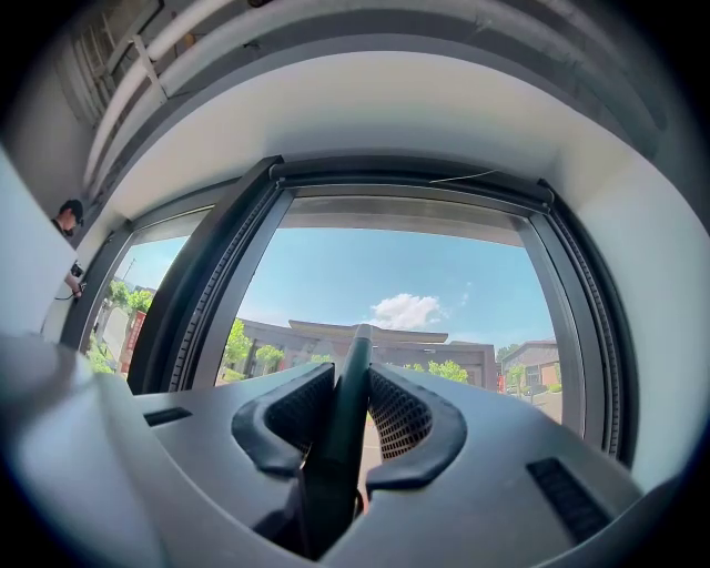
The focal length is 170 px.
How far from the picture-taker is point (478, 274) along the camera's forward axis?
13.33 inches

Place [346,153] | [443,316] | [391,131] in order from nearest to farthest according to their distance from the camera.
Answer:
1. [443,316]
2. [391,131]
3. [346,153]

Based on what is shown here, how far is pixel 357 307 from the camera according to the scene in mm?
328

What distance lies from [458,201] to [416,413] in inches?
20.20

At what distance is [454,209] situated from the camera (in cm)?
42.2

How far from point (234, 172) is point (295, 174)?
0.344 meters

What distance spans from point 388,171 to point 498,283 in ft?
1.230

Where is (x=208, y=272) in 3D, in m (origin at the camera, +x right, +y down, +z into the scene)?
(-0.267, -0.016, 0.256)

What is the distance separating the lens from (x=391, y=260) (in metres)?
0.375

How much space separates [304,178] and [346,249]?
222 millimetres

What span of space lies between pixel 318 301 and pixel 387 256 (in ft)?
0.602

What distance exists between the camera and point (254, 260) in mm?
348

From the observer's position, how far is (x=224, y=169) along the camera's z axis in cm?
48.2

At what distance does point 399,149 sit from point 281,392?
56.8 centimetres

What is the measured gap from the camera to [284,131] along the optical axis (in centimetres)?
37.8

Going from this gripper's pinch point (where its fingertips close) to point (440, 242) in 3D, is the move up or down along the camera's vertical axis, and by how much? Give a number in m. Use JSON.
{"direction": "up", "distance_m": 0.150}

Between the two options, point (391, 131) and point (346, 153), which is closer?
point (391, 131)

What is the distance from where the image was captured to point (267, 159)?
1.444 feet

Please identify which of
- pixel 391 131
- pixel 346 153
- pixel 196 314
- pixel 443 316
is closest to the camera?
pixel 196 314

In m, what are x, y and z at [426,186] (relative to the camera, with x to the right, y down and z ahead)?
(0.176, -0.223, 0.348)

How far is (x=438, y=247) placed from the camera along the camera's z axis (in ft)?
1.249

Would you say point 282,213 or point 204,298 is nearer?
point 204,298

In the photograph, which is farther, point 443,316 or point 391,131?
point 391,131

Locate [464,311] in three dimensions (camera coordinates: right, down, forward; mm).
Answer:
(234, 63, 309)

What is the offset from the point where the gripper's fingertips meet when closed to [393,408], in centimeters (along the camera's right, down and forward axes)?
(2.8, 1.4, -3.3)

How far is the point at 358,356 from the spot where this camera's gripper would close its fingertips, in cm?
1.9

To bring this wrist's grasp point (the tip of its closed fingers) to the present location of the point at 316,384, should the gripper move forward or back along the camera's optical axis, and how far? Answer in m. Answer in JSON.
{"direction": "back", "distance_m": 0.027}
